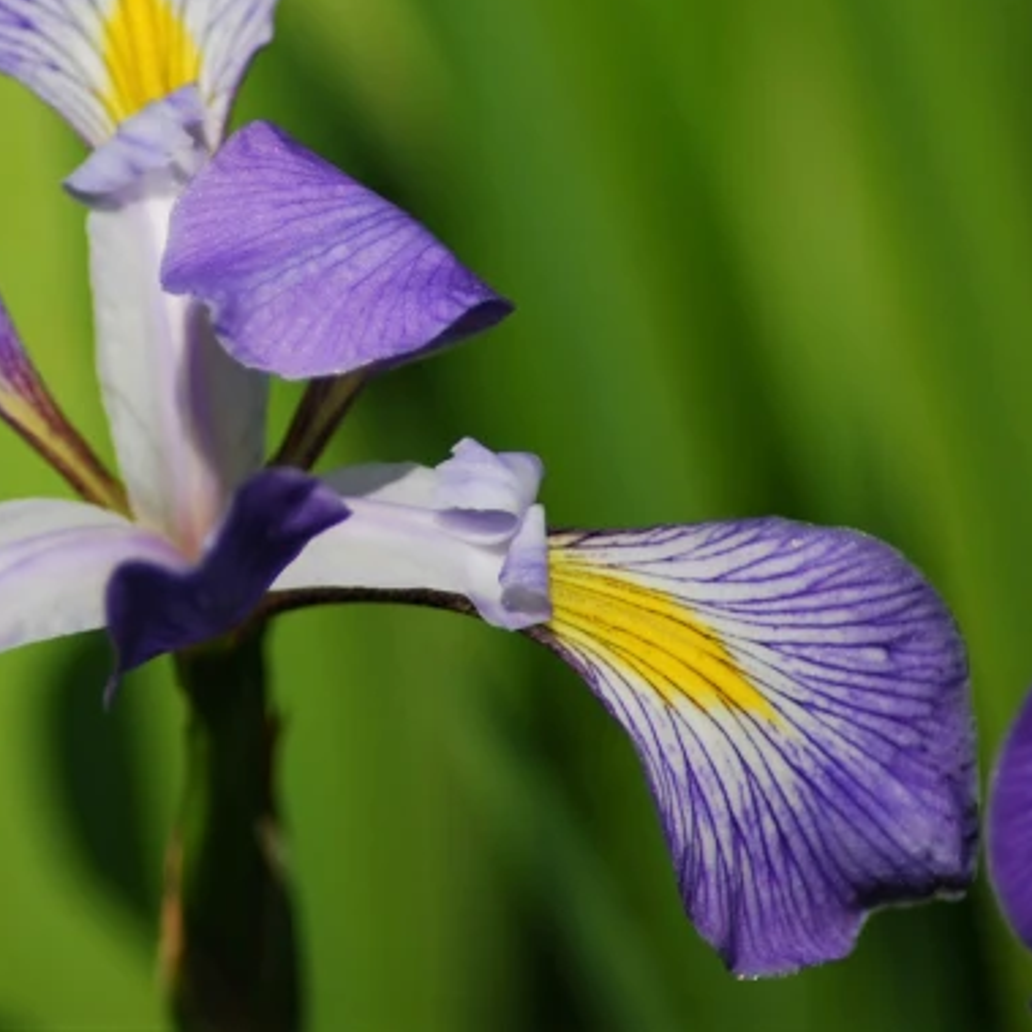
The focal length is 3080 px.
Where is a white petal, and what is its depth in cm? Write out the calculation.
Location: (167, 379)
Edges: (121, 205), (211, 535)
Size in pixels = √((211 - 121)² + (535 - 205)²) = 342 px
Physical size ≈ 2.4 cm
Distance from the camera = focal length · physical size / size in pixels = 3080 · 2.4 / 342 = 21.6 cm
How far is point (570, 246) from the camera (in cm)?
27.6
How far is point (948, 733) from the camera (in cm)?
19.4
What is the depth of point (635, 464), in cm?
27.2
